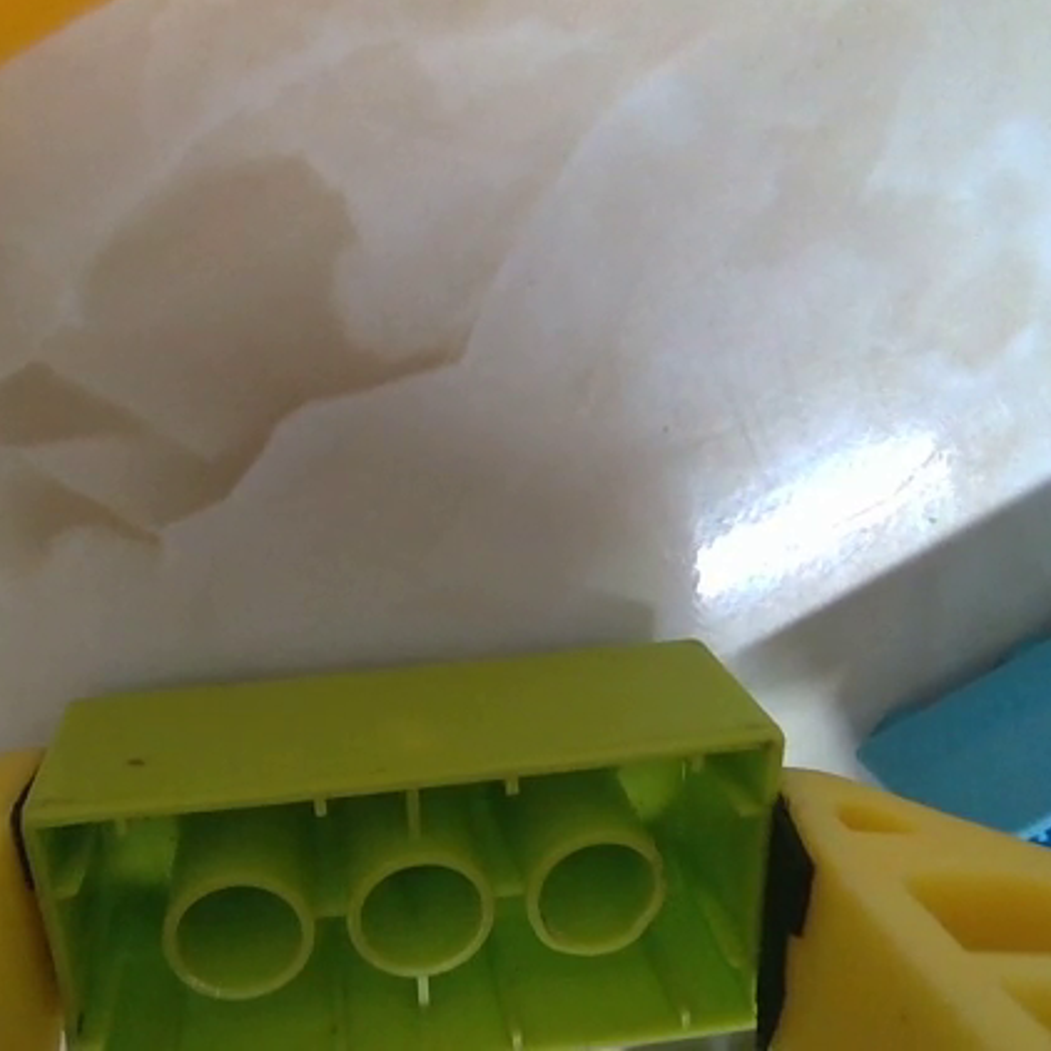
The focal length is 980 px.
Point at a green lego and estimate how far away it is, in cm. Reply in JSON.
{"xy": [481, 853], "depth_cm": 8.6}
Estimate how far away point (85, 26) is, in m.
0.083
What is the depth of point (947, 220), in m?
0.097
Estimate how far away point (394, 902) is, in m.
0.087
